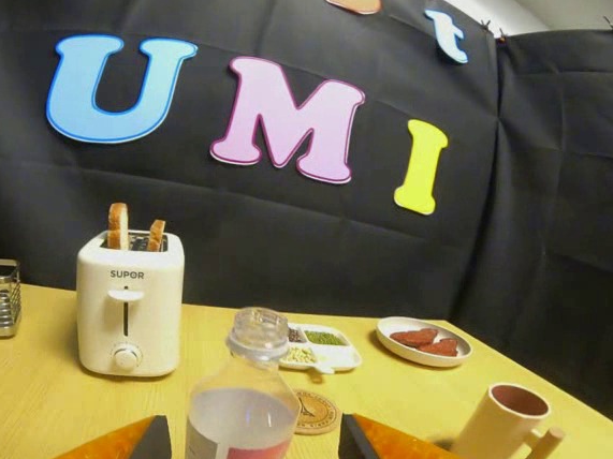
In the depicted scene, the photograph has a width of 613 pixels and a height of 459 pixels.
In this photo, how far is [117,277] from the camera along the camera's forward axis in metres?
0.312

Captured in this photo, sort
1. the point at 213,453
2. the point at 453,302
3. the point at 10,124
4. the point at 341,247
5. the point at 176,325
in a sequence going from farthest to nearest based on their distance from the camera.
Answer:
the point at 453,302 > the point at 341,247 > the point at 10,124 > the point at 176,325 > the point at 213,453

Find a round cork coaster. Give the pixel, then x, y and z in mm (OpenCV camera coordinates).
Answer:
(316, 412), at (16, 221, 328)

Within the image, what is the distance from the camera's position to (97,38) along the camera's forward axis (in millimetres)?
568

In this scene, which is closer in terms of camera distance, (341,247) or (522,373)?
(522,373)

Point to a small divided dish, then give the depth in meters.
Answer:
(320, 345), 0.517 meters

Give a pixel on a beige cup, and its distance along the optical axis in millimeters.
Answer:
(506, 427), 233 millimeters

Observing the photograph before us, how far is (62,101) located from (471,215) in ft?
3.928

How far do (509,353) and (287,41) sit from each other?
1252 mm

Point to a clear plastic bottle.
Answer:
(239,430)

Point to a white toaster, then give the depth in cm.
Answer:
(129, 305), 31.7 cm

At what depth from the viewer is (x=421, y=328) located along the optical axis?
692 millimetres

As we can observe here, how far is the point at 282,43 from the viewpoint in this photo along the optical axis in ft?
2.494

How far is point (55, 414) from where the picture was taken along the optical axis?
0.717 ft

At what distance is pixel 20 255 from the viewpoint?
547 millimetres

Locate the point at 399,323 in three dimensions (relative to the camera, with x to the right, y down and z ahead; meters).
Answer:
(0.197, 0.215, 0.684)

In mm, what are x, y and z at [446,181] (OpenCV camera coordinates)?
(430, -179, 1022)

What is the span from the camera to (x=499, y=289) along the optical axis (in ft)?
3.478

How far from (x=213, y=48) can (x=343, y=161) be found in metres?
0.439

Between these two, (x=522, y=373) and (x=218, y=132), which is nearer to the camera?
(x=522, y=373)

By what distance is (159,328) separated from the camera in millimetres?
337

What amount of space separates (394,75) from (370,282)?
2.236 feet
